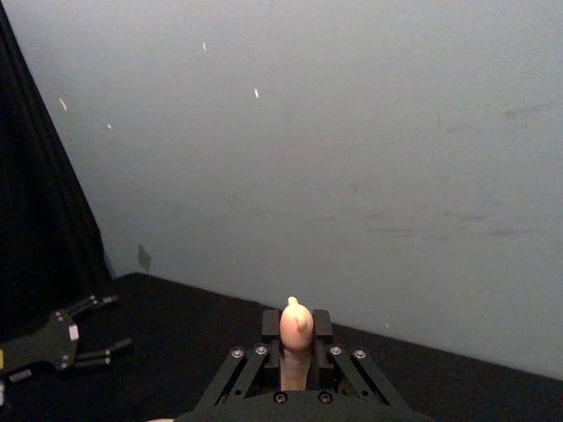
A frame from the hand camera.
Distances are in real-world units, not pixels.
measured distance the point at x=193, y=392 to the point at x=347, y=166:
35.7 cm
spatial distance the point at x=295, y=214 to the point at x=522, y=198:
28.0 cm
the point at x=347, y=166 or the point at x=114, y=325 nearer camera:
the point at x=347, y=166
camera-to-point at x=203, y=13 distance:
48.7 cm
